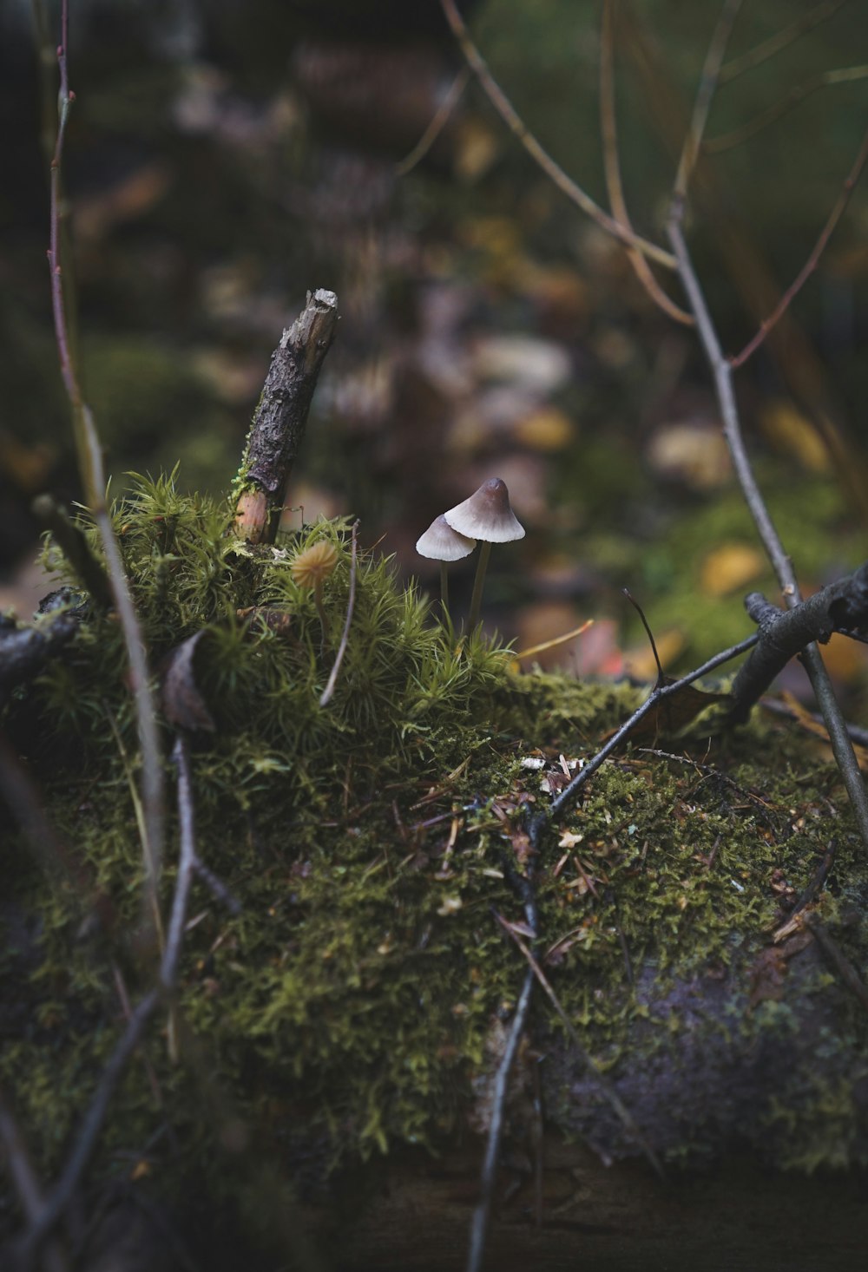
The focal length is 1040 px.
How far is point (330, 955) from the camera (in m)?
0.218
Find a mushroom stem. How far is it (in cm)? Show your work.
Pixel: (479, 586)
Endpoints: (471, 631), (486, 543)
Size in the image = √((486 − 471)² + (631 − 543)²) = 89 px
True size ≈ 2.4 cm
Depth = focal length × true size / size in the image = 1040 × 2.4 / 89 = 28.0 cm
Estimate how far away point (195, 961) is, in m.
0.216
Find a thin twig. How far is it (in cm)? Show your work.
Pixel: (131, 1028)
Endpoints: (24, 1261), (185, 750)
Size in the image = √((185 − 24)² + (1261 − 750)²) = 536 px
True size ≈ 9.2 cm
Depth = focal length × true size / size in the image = 1040 × 9.2 / 536 = 17.9 cm
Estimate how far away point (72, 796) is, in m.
0.232
